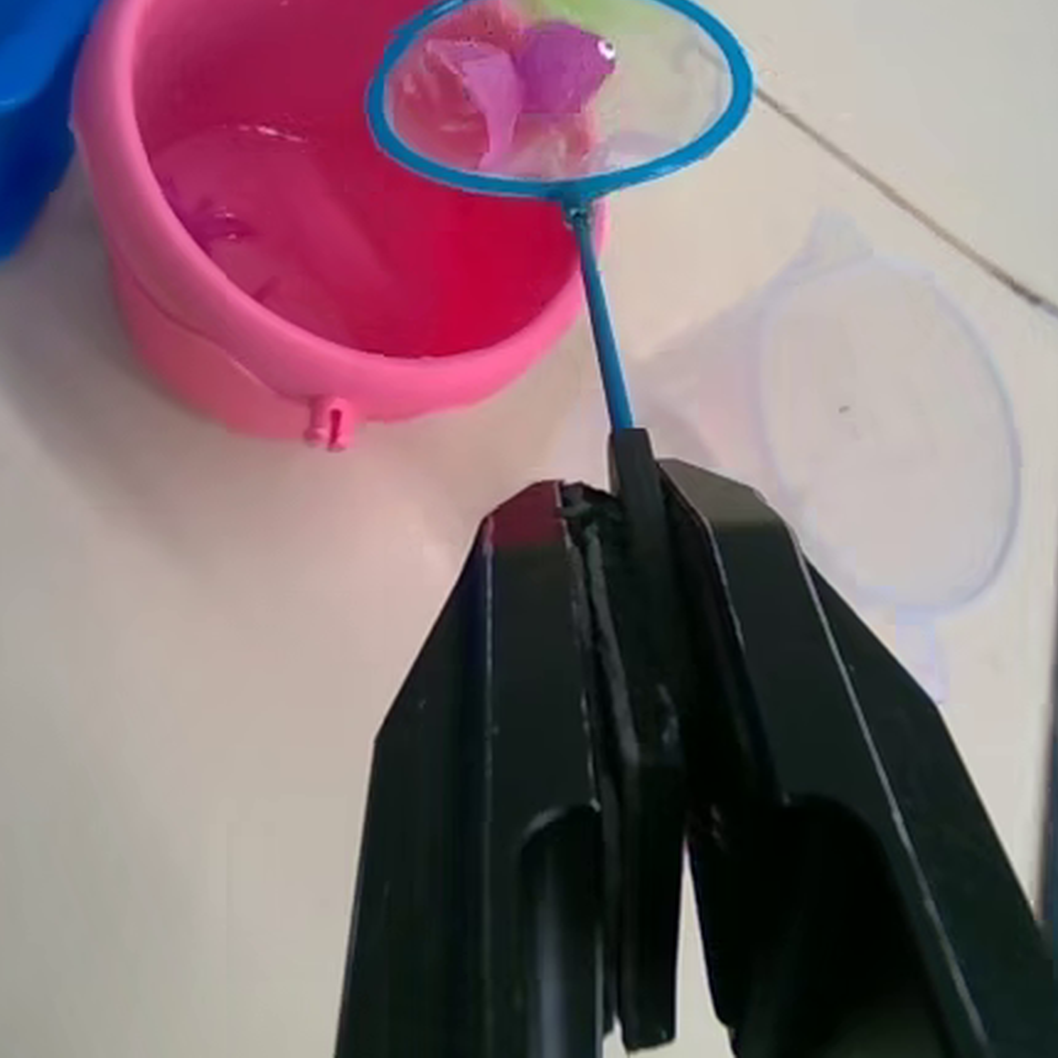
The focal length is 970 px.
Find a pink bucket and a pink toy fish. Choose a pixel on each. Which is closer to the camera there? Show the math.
Pink bucket: at (308, 289), depth ≈ 27.1 cm
Pink toy fish: at (559, 62), depth ≈ 19.4 cm
Comparison: 19.4 < 27.1
Answer: pink toy fish
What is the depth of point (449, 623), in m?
0.07
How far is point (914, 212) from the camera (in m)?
0.44
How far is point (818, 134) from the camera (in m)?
0.42
